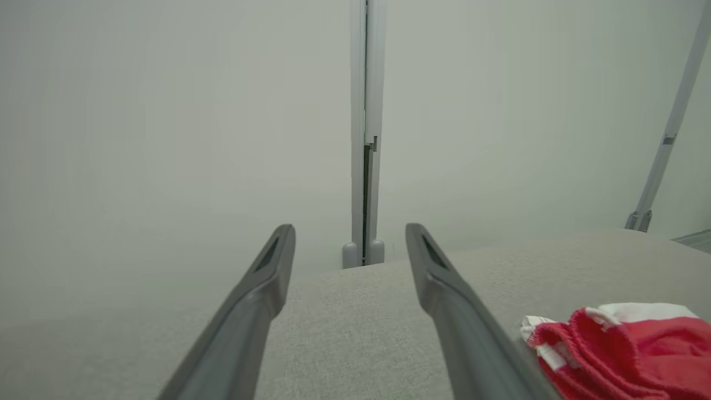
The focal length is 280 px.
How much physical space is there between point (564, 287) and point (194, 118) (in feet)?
2.17

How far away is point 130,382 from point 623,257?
639 mm

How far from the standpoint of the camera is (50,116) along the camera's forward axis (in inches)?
18.47

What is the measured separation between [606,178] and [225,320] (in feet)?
3.92

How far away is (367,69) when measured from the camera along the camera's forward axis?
1.979 feet

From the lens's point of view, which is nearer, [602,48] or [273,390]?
[273,390]

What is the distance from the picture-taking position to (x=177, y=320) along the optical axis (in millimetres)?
290

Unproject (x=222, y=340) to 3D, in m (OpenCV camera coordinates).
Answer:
(-0.029, 0.031, 0.059)

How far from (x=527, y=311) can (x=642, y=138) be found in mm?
1012

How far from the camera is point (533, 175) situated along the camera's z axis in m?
0.80

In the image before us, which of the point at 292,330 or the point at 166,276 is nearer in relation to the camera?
the point at 292,330

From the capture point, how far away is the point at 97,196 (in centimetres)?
52.9

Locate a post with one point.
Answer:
[369, 138]

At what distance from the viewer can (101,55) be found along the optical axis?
46.8 centimetres

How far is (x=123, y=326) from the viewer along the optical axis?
28.3 cm

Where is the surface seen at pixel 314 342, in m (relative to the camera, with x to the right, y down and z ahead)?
(-0.038, 0.134, 0.253)

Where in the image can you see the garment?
(623, 348)

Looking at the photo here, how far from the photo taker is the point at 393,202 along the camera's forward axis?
28.09 inches

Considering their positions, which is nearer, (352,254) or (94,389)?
(94,389)
